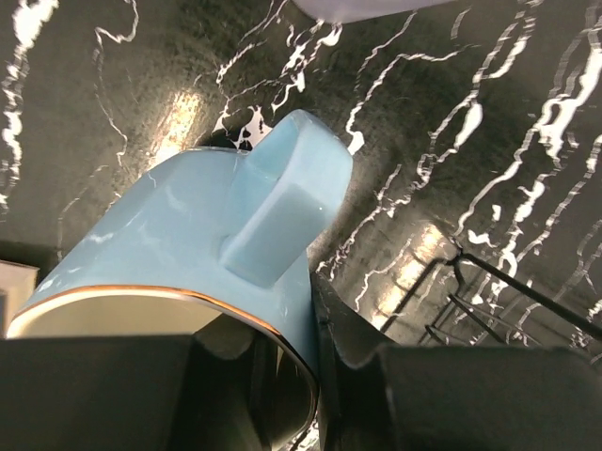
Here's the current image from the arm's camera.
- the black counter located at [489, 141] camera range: 225 mm
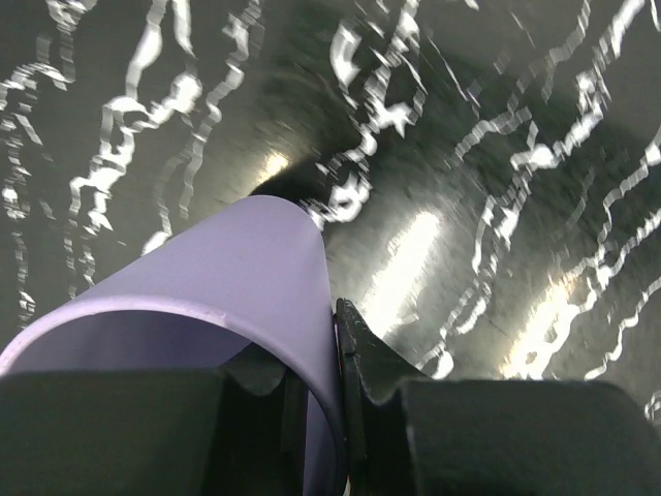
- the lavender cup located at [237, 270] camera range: 98 mm
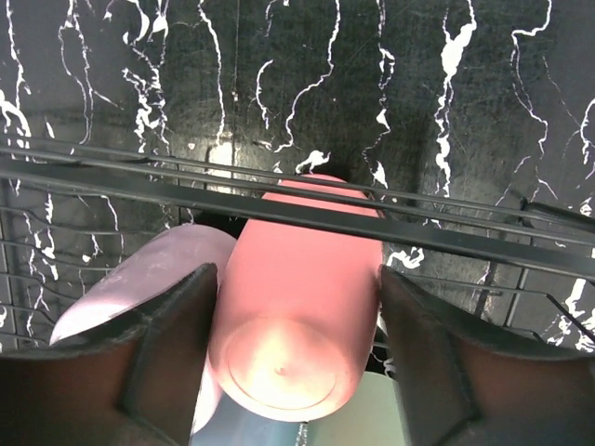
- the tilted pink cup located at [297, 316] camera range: 109 mm
